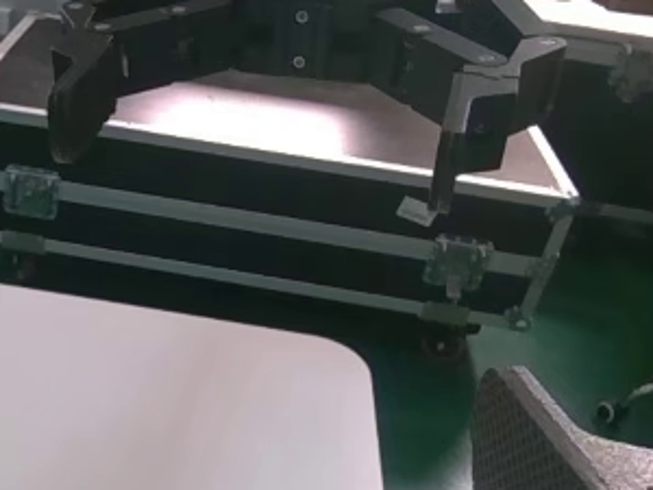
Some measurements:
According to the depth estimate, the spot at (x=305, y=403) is 2.7 ft from the camera.
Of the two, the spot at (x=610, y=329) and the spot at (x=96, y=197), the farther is the spot at (x=610, y=329).
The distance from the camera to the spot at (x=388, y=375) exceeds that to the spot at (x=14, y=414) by 5.1 ft.
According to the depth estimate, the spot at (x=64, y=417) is 2.3 ft from the camera.
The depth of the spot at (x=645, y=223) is 10.9 ft.
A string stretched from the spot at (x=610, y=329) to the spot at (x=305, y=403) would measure 6.8 ft.
